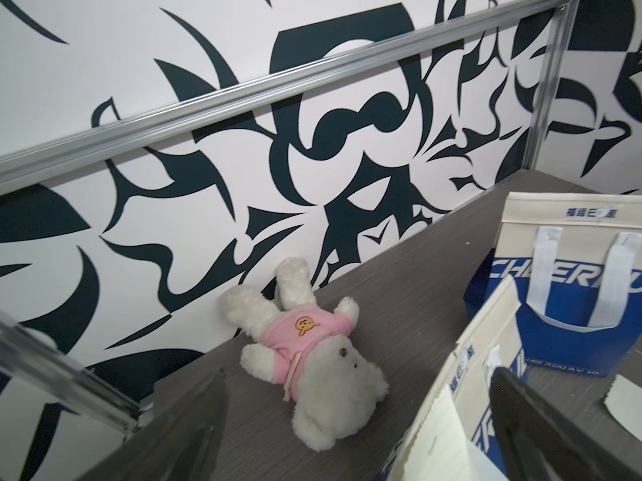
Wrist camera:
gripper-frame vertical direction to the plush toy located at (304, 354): Down.
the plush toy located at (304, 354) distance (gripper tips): 0.33 meters.
